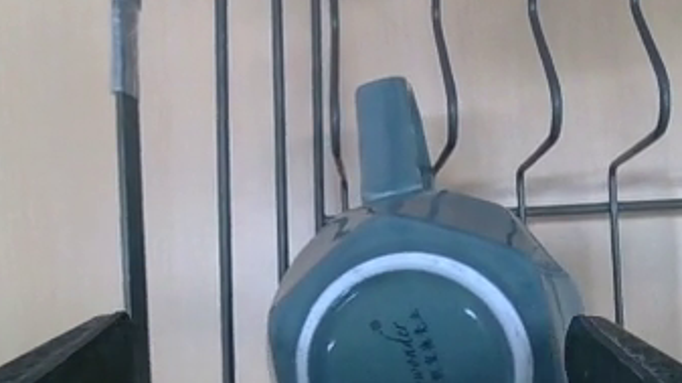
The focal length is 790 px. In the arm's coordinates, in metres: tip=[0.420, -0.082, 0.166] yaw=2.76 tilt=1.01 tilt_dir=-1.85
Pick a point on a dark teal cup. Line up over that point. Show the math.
Dark teal cup: at (415, 381)
Where the gripper would land: (356, 331)
Gap right in the picture ≈ 0.012 m
Gap up in the picture ≈ -0.009 m
Picture right, in the arm's axes = (cos(yaw), sin(yaw)) = (cos(2.76), sin(2.76)) = (-0.928, 0.372)
Picture up, in the arm's axes = (-sin(yaw), cos(yaw)) = (-0.372, -0.928)
Move = gap right × picture right + gap up × picture up = 0.012 × (-0.928, 0.372) + (-0.009) × (-0.372, -0.928) = (-0.008, 0.013) m
New position = tip + move = (0.420, -0.082) + (-0.008, 0.013) = (0.412, -0.069) m
Distance to move = √((-0.008)² + 0.013²) = 0.015 m
Lined up before moving (within 0.02 m)? 0.015 < 0.02, so yes
